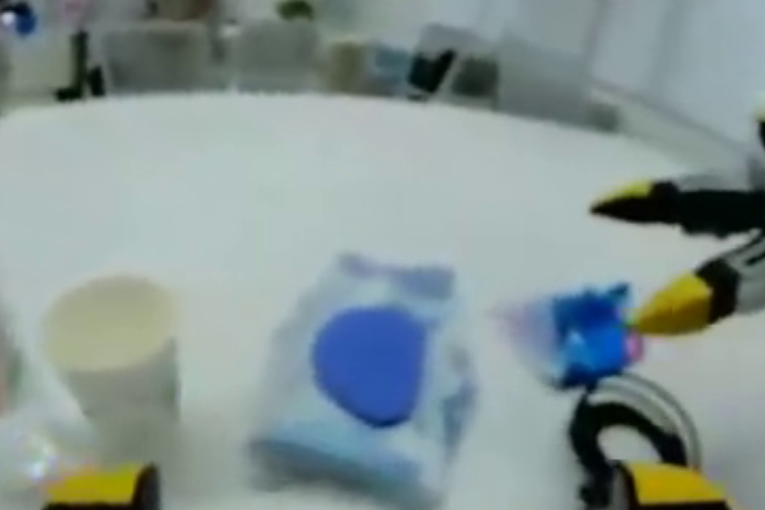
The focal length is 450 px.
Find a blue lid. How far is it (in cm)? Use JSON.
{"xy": [365, 348], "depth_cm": 30.2}
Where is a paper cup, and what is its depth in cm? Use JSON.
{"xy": [108, 331], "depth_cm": 17.8}
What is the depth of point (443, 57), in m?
2.304
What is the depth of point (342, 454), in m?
0.218
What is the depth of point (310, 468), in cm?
22.9
